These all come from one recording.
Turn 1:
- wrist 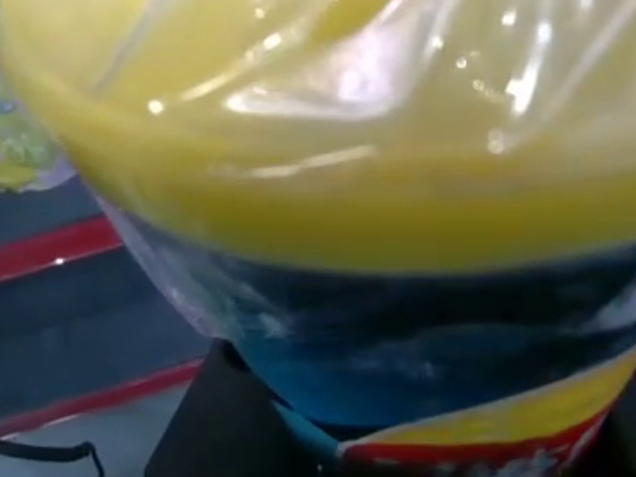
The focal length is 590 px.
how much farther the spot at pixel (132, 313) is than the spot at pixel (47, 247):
36 cm.
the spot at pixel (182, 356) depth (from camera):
100 cm.
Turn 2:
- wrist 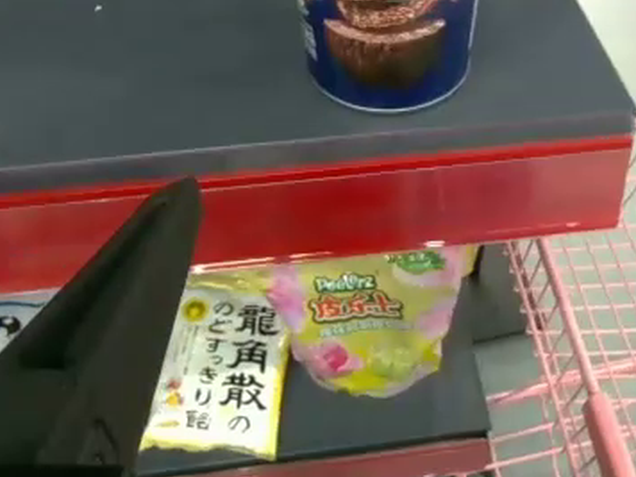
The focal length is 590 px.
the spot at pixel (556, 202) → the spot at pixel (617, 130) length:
3 cm.
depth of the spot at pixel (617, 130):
21 cm.
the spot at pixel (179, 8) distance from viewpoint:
27 cm.
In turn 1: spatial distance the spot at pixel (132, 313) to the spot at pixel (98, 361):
9 cm.
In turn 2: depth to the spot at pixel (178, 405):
57 cm.
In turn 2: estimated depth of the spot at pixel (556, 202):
22 cm.
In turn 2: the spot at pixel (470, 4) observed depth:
19 cm.
